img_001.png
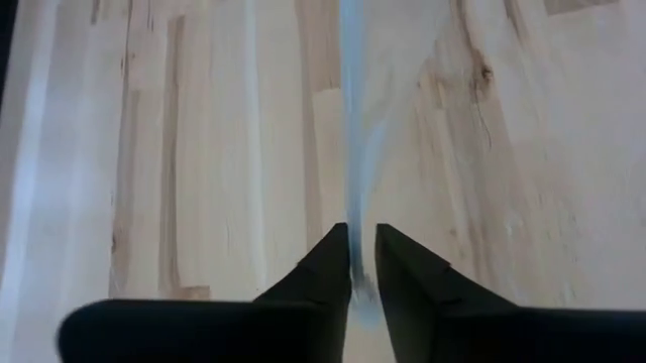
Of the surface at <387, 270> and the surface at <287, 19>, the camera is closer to the surface at <387, 270>.
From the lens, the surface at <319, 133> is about 25cm away.
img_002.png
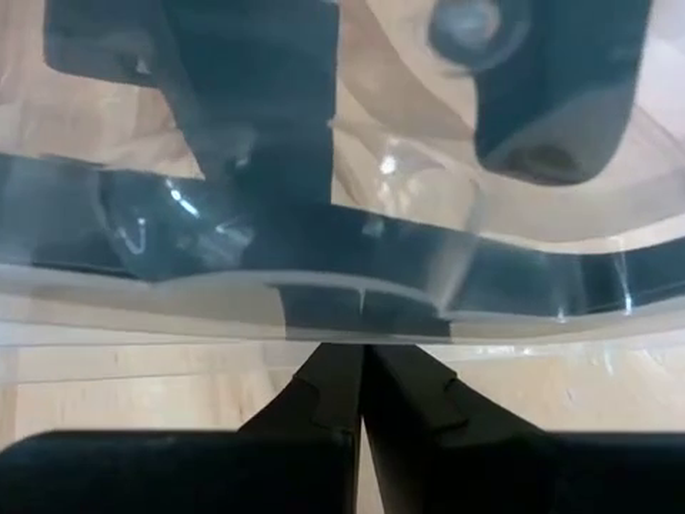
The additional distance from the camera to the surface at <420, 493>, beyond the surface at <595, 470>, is 3cm.
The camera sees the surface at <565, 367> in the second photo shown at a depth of 19cm.
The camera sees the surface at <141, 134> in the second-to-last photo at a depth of 28cm.
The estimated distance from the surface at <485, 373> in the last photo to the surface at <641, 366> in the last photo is 6cm.
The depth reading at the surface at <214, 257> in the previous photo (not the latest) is 24cm.
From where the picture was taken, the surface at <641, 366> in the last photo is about 19cm away.
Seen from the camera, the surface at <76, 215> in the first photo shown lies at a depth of 28cm.
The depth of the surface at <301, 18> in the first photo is 27cm.
